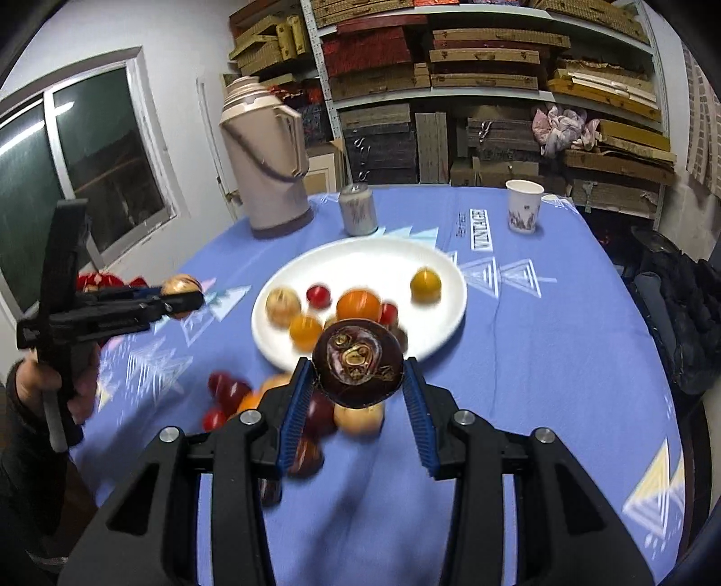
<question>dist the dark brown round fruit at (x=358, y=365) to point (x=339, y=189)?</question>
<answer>147.8cm</answer>
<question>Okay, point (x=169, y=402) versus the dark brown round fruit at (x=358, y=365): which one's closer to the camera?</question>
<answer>The dark brown round fruit at (x=358, y=365)</answer>
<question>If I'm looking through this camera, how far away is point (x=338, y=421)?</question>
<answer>20.8cm</answer>
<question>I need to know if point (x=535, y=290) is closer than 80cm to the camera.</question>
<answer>Yes</answer>
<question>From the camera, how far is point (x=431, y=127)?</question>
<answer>118.1cm</answer>
